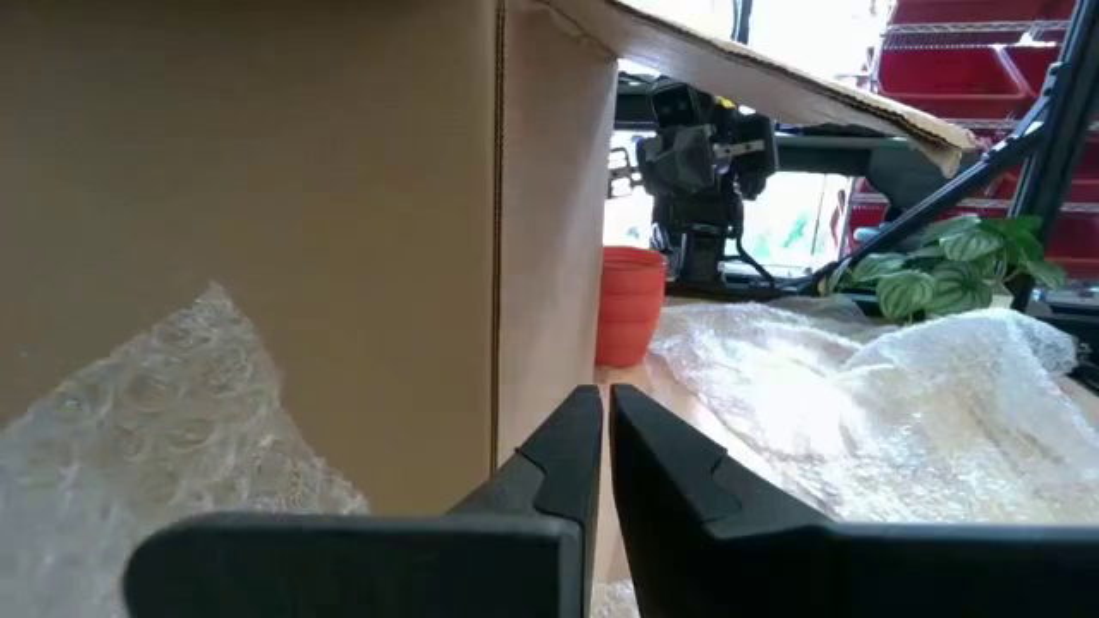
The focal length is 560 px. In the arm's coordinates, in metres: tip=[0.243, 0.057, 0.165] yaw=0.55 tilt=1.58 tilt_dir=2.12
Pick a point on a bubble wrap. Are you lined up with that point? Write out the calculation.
Bubble wrap: pixel (914, 423)
Going straight down, the gripper lands: below the picture
Offset right in the picture: about 0.257 m
Offset up in the picture: about 0.268 m
Picture right, in the arm's axes = (cos(yaw), sin(yaw)) = (cos(0.55), sin(0.55)) = (0.853, 0.523)
Picture up, in the arm's axes = (-sin(yaw), cos(yaw)) = (-0.523, 0.853)
Move = offset right * picture right + offset up * picture up = 0.257 * (0.853, 0.523) + 0.268 * (-0.523, 0.853) = (0.079, 0.363) m
Goal = tip + move = (0.243, 0.057) + (0.079, 0.363) = (0.322, 0.420) m
Distance to move = sqrt(0.079^2 + 0.363^2) = 0.371 m
Lined up (within 0.02 m)? 0.371 >= 0.02, so no
